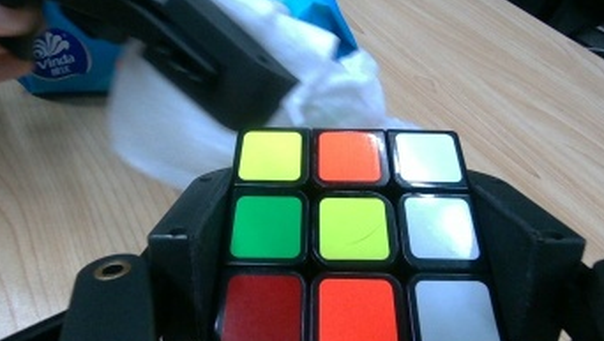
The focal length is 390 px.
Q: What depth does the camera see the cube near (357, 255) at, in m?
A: It's roughly 0.070m from the lens.
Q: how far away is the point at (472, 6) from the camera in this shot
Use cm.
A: Its depth is about 38.7cm.
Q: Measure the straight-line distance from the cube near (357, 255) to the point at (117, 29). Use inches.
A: About 3.1in.
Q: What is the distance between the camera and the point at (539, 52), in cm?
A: About 34.3cm.
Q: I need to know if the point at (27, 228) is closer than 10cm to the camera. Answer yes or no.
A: no
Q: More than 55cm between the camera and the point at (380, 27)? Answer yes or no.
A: no
